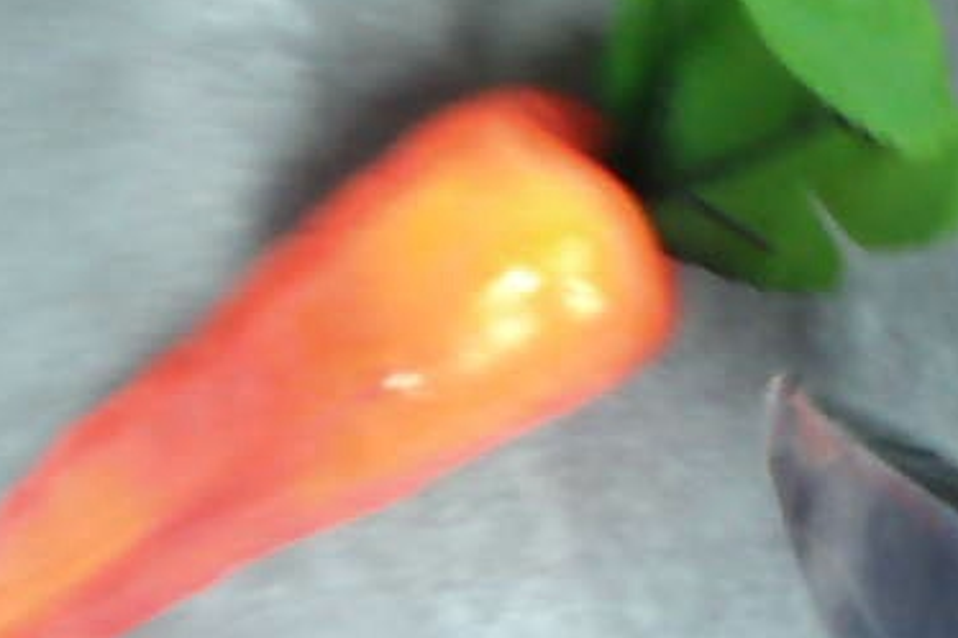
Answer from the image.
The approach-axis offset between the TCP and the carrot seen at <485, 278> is 0.5 cm.
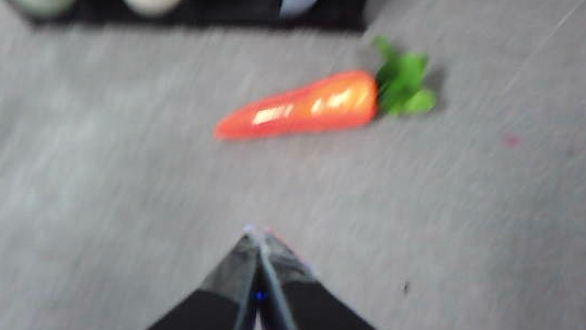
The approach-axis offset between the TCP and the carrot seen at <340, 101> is 24.9 cm.
